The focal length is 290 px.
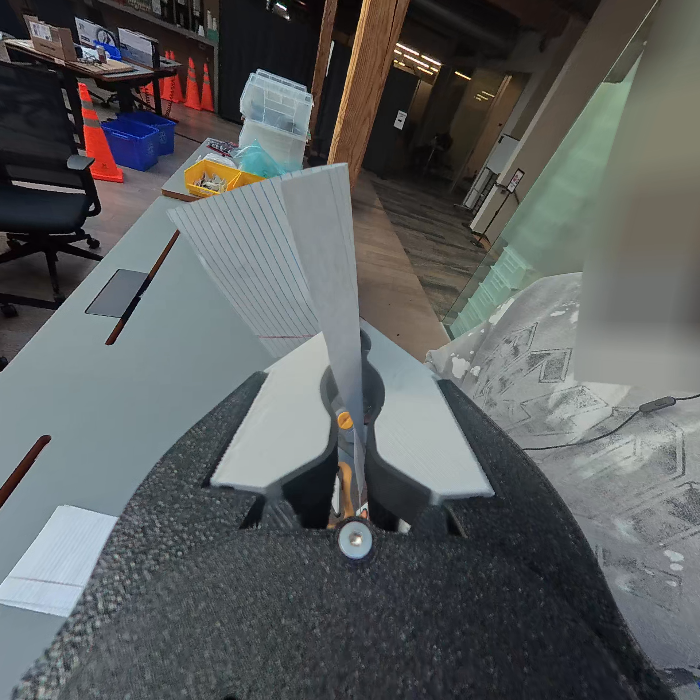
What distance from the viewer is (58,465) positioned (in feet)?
1.91

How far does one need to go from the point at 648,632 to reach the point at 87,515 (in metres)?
0.78

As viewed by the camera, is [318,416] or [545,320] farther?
[545,320]

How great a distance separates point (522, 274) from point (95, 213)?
2855mm

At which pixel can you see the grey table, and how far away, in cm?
[113,397], 70.6 cm

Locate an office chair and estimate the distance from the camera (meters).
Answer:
[38,171], 1.693 meters

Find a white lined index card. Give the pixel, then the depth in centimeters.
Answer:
(246,264), 15.2 centimeters

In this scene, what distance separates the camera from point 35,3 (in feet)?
11.60

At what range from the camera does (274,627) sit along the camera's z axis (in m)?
0.04

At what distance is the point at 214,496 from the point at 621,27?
6.45 meters

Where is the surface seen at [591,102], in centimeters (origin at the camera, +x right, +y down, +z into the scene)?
(142.3, -145.8, 172.8)

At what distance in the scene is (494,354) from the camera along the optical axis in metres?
0.43

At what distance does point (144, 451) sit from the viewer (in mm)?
646

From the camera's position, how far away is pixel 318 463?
0.228ft

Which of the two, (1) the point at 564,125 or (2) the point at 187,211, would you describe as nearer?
(2) the point at 187,211

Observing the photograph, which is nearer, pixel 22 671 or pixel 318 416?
pixel 318 416

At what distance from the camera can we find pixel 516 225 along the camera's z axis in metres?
2.21

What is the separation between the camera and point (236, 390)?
9.0 cm

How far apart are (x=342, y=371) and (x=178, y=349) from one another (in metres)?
0.93

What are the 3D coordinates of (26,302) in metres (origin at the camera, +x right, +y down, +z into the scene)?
(-1.810, -0.264, 1.641)

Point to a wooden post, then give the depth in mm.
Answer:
[363,94], 1511 mm
